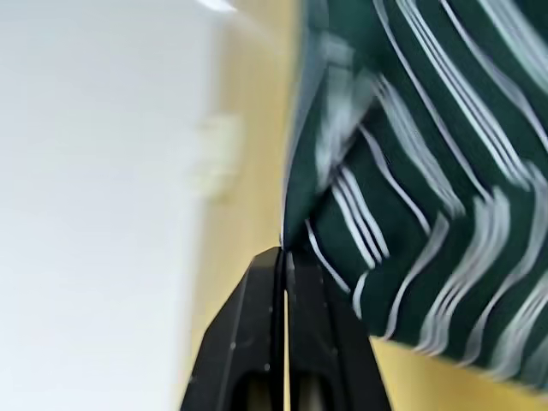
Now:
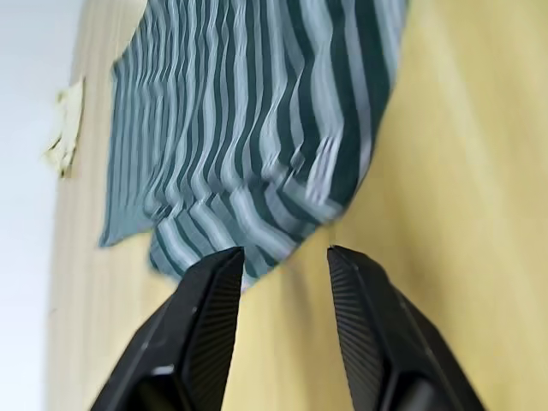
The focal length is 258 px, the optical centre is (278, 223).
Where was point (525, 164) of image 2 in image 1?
out of view
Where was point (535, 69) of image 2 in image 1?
out of view
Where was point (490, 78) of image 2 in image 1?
out of view
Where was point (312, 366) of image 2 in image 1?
out of view
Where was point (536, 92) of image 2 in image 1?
out of view
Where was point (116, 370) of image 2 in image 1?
on the gripper
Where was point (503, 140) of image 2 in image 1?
out of view
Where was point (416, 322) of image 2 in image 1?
on the gripper
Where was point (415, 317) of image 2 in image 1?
on the gripper
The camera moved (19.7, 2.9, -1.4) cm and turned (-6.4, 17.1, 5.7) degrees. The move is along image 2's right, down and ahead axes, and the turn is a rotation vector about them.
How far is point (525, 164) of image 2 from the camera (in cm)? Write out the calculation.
Same point in image 1: out of view, so can't triangulate
Depth ≈ 9.2 cm
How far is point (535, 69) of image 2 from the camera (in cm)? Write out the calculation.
Same point in image 1: out of view, so can't triangulate
Depth ≈ 9.1 cm
